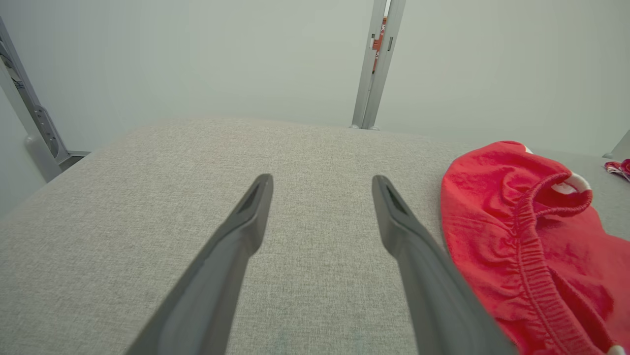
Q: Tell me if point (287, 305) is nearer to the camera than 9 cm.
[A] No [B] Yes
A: [A] No
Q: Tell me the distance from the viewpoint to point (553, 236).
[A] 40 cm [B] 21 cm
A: [B] 21 cm
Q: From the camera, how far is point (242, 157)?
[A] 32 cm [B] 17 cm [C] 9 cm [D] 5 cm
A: [A] 32 cm
